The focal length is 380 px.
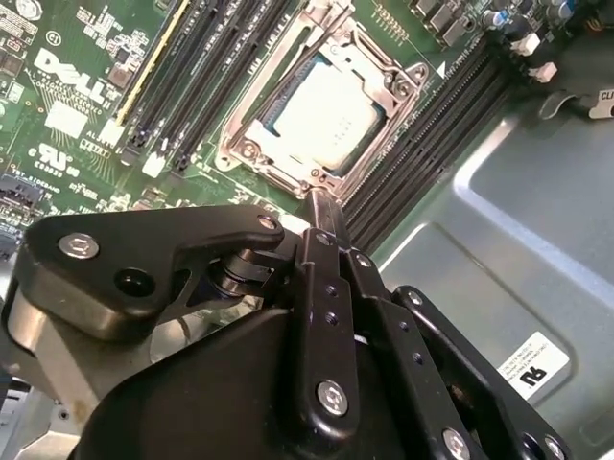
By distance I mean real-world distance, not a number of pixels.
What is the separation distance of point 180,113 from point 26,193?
0.265ft

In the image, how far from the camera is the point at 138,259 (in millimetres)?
73

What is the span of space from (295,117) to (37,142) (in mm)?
114

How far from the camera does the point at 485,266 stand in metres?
0.190

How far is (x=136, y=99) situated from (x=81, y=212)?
0.067 m

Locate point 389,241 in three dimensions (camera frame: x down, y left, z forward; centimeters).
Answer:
(0.7, -5.3, 24.1)

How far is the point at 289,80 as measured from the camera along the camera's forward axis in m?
0.174

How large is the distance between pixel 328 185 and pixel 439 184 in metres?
0.076

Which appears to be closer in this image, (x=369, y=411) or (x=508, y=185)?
(x=369, y=411)

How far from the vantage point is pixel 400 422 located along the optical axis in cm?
7.0

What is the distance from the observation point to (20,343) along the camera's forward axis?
69 mm

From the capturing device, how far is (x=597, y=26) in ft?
0.624

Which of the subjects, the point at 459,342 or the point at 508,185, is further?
the point at 508,185

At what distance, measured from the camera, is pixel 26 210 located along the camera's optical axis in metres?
0.178

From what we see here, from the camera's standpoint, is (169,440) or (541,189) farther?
(541,189)

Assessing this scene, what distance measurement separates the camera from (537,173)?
19.4cm

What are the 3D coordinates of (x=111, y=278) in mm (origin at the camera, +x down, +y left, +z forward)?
(9, 34, 67)

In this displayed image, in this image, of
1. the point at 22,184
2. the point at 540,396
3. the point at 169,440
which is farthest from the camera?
the point at 22,184

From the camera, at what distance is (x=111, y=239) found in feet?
0.244

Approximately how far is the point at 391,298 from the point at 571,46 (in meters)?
0.191

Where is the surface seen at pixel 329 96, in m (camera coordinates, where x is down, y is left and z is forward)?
(-0.063, -0.011, 0.180)

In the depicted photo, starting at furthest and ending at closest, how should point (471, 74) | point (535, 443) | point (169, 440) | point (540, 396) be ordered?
1. point (471, 74)
2. point (540, 396)
3. point (535, 443)
4. point (169, 440)

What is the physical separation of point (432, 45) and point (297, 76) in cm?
7.1
